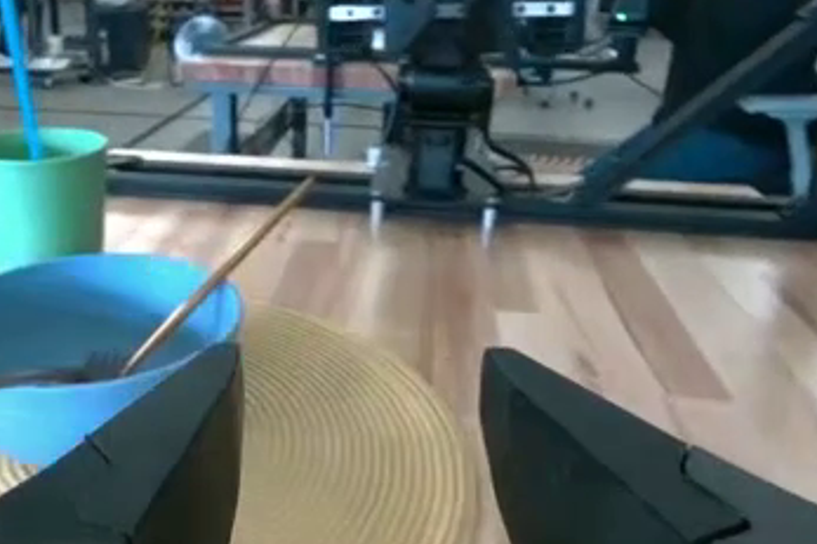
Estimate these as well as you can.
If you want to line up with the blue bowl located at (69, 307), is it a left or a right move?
left
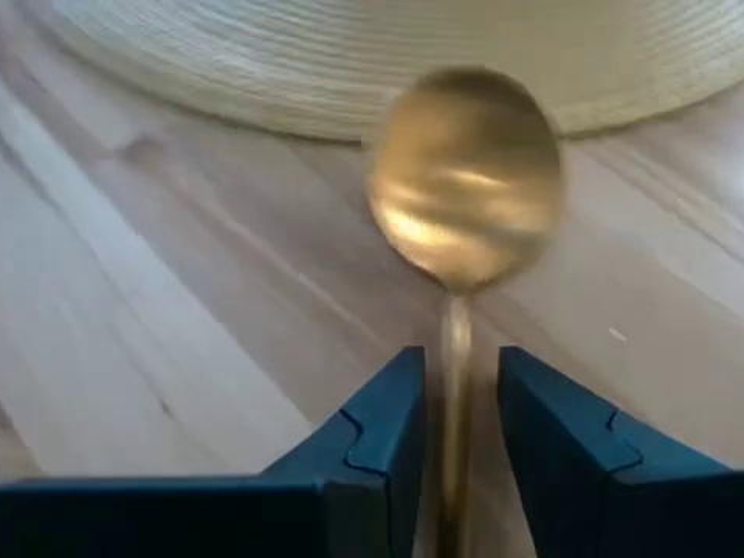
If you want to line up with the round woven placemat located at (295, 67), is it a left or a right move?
left
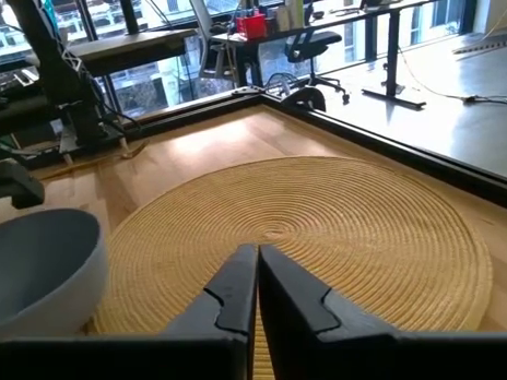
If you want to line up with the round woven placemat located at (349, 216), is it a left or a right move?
right
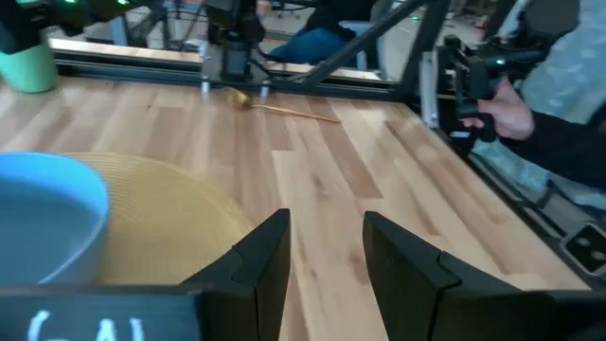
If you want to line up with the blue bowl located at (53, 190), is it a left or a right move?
left
